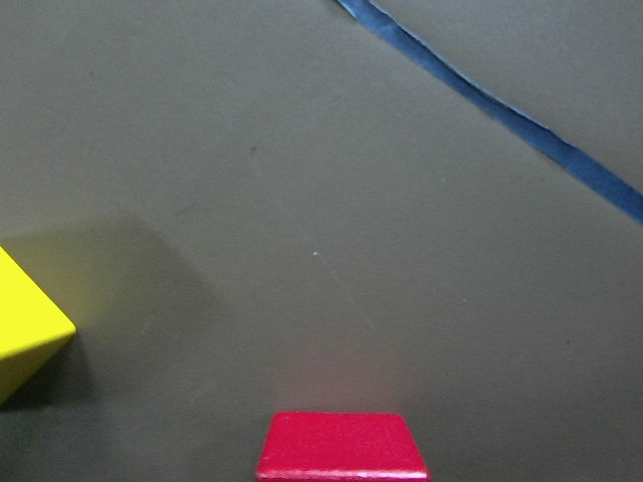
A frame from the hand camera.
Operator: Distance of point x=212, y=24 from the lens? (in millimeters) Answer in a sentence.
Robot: In camera coordinates, point x=212, y=24 has a depth of 180 mm.
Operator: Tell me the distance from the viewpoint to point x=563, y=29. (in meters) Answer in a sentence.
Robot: Seen from the camera, point x=563, y=29 lies at a depth of 0.179 m.
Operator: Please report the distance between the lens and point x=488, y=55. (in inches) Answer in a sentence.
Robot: Point x=488, y=55 appears at a camera distance of 7.1 in.
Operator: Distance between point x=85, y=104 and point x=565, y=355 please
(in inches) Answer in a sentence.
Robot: From point x=85, y=104 to point x=565, y=355 it is 8.2 in.
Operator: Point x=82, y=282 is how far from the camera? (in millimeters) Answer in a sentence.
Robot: In this image, the depth of point x=82, y=282 is roughly 179 mm.
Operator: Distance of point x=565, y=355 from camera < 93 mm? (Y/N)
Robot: N
